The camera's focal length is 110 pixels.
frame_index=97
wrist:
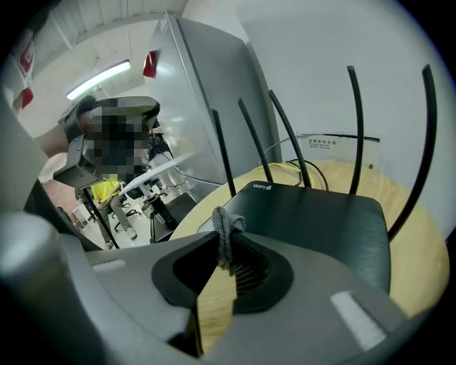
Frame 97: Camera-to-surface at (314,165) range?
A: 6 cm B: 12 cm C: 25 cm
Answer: C
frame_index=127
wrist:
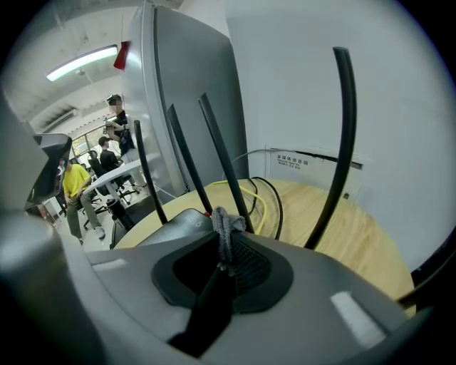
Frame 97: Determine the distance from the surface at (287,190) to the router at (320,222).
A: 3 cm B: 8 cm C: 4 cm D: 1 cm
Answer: B
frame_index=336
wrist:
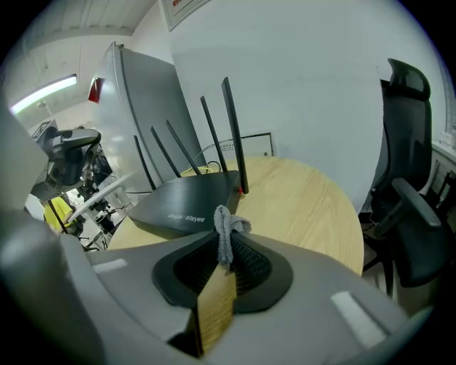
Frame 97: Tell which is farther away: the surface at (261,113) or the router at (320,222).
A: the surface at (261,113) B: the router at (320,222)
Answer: A
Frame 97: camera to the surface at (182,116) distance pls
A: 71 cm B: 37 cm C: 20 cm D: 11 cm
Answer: B
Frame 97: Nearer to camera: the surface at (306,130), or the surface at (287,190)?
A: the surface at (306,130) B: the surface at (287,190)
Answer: B
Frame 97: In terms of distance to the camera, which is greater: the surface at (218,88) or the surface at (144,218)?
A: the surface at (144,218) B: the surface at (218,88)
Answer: A
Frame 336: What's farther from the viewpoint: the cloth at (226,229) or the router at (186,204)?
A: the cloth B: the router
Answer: B
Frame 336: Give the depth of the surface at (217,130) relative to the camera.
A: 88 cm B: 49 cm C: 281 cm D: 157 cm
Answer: B
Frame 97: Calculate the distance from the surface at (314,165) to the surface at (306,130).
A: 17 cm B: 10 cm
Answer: A
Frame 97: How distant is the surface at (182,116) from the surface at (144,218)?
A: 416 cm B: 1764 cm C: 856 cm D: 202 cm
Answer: D
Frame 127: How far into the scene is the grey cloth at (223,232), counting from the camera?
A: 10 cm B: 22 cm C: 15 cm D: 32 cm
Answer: A
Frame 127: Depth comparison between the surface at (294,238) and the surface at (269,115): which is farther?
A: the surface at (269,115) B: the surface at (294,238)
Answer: A
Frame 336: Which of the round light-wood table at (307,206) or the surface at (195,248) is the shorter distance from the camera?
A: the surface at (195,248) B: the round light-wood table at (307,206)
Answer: A
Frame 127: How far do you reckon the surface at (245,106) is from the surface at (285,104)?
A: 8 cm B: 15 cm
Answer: B
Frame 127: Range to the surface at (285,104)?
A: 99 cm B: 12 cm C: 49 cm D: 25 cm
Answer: D
